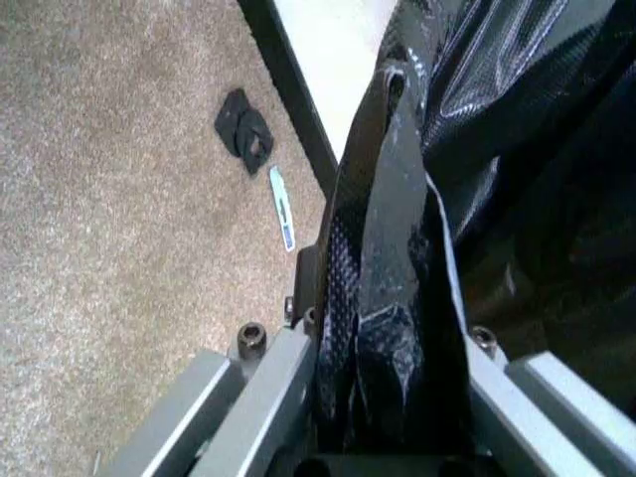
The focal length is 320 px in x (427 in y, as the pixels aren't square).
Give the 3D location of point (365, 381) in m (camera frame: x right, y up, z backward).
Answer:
(0.013, -0.026, -0.079)

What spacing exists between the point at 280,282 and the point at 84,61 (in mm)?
314

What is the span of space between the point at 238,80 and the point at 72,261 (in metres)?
0.238

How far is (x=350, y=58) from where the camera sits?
386mm

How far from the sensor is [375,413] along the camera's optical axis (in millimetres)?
80

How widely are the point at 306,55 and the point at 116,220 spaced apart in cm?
26.4

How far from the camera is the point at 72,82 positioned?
27.6 cm

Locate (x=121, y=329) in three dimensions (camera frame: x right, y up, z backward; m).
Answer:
(-0.194, -0.067, -0.323)

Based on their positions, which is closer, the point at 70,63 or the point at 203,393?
the point at 203,393

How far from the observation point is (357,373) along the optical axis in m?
0.080

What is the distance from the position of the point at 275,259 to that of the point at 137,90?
245 mm

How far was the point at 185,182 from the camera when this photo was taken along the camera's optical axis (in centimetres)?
36.4

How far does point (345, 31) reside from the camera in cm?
36.7

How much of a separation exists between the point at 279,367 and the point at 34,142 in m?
0.297

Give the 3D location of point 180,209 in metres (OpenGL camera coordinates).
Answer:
(-0.151, 0.027, -0.362)

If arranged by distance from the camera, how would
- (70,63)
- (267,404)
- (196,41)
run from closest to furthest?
(267,404), (70,63), (196,41)

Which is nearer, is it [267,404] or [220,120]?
[267,404]

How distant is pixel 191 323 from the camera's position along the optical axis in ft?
1.260

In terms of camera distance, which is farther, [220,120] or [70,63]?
[220,120]

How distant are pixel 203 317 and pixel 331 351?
34.7cm

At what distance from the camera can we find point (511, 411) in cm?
6.4

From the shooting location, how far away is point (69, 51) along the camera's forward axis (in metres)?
0.272

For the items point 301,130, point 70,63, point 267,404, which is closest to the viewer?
point 267,404
